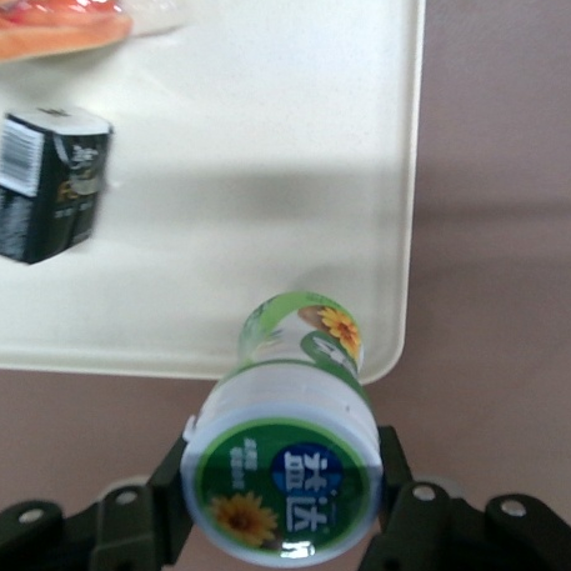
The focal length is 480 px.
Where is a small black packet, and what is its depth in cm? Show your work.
Location: (55, 150)
Edge pixels: (40, 260), (59, 109)
Apparent size = √((59 - 40)² + (260 - 109)²) = 152 px
Real size ≈ 7.8 cm
Distance from the camera = focal length · real size / apparent size = 480 · 7.8 / 152 = 24.6 cm
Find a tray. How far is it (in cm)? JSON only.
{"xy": [263, 116], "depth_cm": 26.0}
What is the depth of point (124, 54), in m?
0.25
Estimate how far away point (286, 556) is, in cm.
13.0
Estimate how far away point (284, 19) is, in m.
0.24
